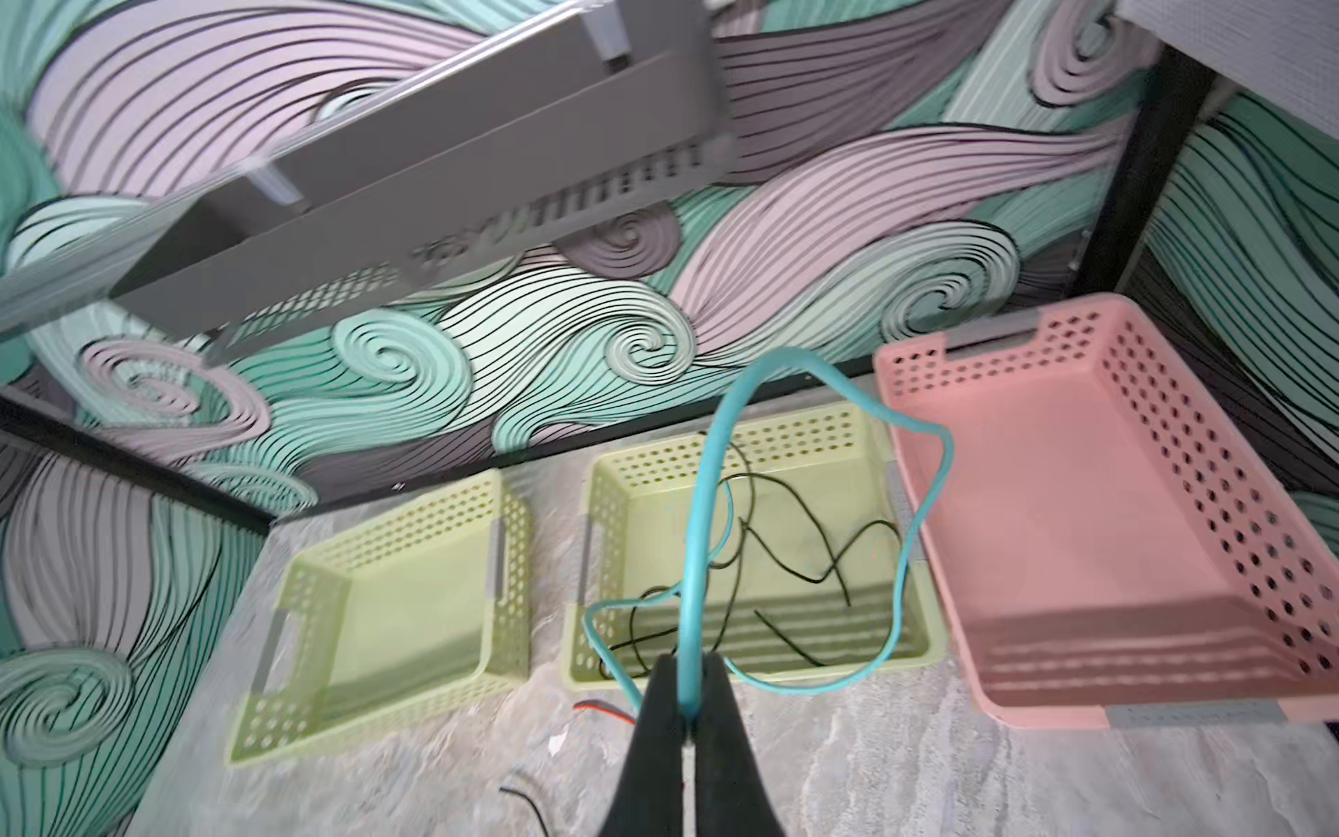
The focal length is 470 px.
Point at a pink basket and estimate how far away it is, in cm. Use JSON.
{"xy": [1137, 573], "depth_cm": 36.1}
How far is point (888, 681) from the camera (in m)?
0.38
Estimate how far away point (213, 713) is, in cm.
58.8
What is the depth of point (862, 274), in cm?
50.1
